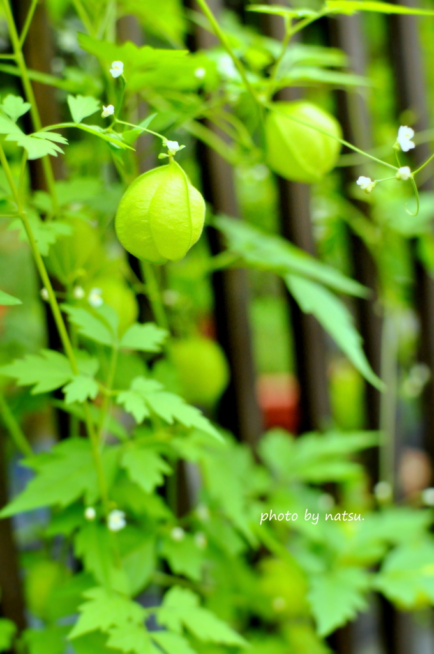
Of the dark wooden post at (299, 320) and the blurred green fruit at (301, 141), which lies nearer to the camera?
blurred green fruit

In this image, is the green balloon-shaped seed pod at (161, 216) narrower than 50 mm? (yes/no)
Yes.

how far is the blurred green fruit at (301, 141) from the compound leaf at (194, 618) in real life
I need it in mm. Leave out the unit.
173

